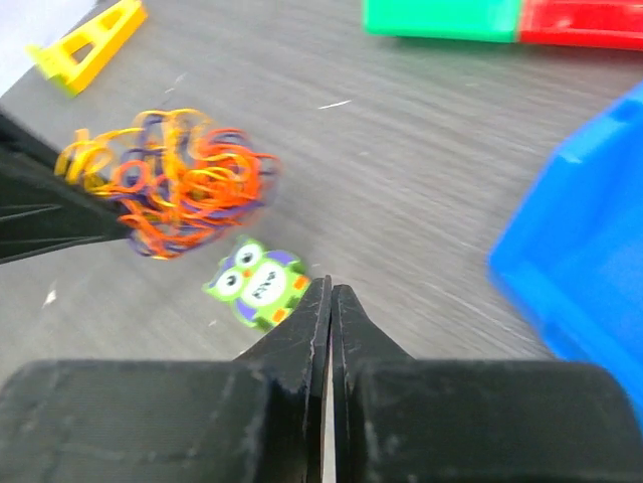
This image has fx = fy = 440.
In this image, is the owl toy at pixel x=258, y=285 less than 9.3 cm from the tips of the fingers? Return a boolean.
false
